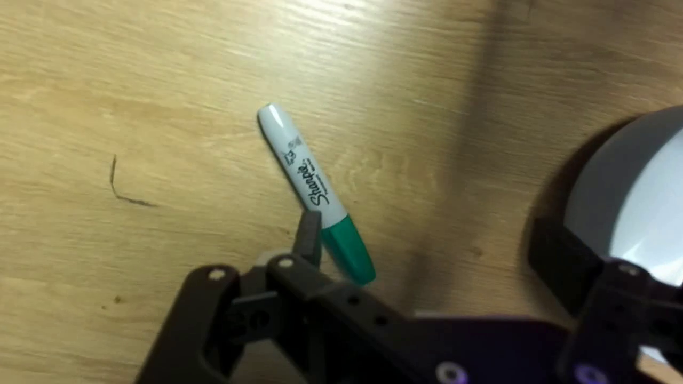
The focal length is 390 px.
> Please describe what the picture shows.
The picture shows a green-capped Sharpie marker lying on a wooden surface, with a rounded, glossy whitish object at the right edge and black gripper parts in the foreground.
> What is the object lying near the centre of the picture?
It is a Sharpie marker with a whitish barrel and a green cap.
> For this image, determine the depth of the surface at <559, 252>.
about 13.7cm
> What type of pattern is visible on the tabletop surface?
A wood grain pattern
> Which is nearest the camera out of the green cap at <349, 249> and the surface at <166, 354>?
the surface at <166, 354>
